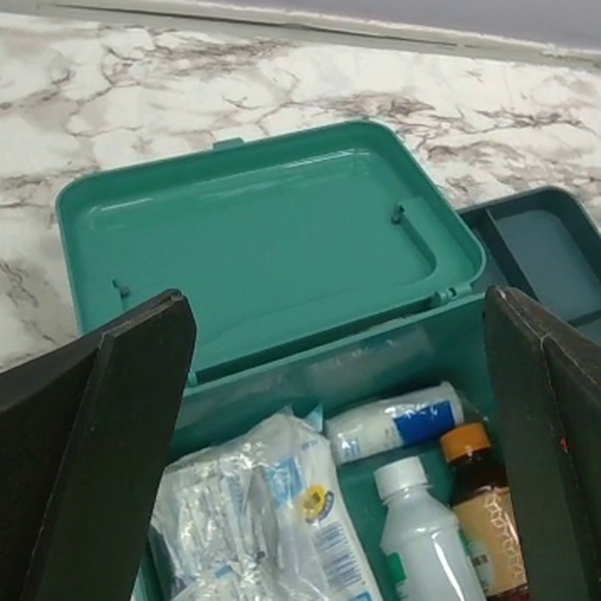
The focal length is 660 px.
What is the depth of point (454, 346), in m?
0.381
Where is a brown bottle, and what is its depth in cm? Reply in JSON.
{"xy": [480, 501], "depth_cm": 34.9}
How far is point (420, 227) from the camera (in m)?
0.400
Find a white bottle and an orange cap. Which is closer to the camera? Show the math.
White bottle: pixel (432, 568), depth ≈ 31.2 cm
Orange cap: pixel (469, 438), depth ≈ 37.5 cm
Compare the depths: 31.2 < 37.5
Closer to the camera: white bottle
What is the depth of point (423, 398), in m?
0.391
